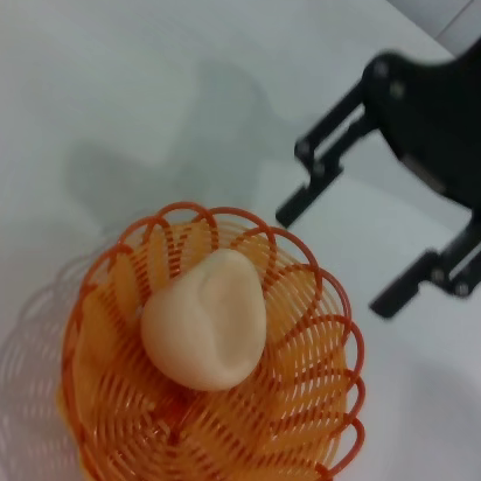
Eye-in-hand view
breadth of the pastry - 2.5 inches
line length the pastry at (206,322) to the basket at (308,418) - 2.6 inches
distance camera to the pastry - 12.4 inches
